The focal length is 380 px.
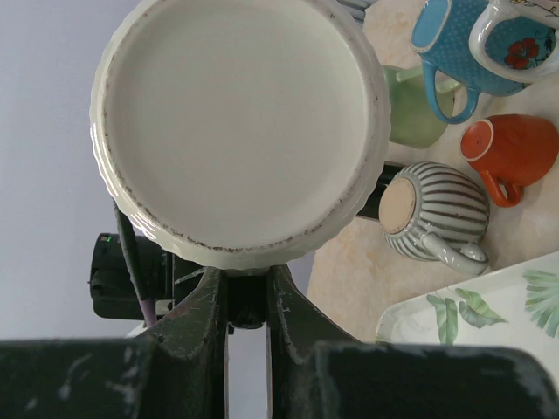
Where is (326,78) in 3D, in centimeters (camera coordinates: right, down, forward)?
(1.3, -3.7, 10.7)

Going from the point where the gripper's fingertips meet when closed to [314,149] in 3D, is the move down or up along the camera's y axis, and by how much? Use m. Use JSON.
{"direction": "up", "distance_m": 0.038}

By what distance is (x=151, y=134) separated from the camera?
0.103 meters

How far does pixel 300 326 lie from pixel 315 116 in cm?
5.7

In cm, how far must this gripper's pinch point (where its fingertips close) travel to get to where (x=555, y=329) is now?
27.1

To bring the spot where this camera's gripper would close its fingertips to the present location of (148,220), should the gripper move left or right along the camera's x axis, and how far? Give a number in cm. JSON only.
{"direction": "left", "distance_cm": 2.4}

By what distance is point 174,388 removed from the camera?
1.47 inches

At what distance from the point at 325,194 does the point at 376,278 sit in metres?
0.462

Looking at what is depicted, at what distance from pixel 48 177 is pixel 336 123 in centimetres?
69.6

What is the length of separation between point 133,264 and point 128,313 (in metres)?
0.062

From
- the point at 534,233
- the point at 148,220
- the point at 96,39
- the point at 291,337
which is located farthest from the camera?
the point at 96,39

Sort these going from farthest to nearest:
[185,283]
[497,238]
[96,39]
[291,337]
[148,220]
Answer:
[96,39] → [497,238] → [185,283] → [148,220] → [291,337]

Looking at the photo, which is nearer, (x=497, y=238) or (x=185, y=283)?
(x=185, y=283)

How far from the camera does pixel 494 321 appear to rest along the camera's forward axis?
342 millimetres

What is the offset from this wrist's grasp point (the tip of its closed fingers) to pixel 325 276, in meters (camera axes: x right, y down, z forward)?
(0.093, 0.100, 0.540)

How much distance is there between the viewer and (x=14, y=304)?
65.5 centimetres

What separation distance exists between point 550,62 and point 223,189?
0.341 meters

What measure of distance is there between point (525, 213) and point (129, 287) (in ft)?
1.130

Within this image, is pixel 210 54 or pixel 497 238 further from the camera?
pixel 497 238

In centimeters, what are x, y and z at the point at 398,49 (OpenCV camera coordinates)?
(18.3, -24.6, 58.8)

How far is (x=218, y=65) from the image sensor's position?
4.15 inches

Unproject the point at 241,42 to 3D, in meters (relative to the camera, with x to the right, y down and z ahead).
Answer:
(-0.011, -0.047, 0.106)

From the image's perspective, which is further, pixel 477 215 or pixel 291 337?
pixel 477 215

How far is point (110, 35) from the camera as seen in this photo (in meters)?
0.656

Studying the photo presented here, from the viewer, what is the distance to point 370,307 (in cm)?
53.7

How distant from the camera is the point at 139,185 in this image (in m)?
0.100

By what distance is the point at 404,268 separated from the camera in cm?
48.3
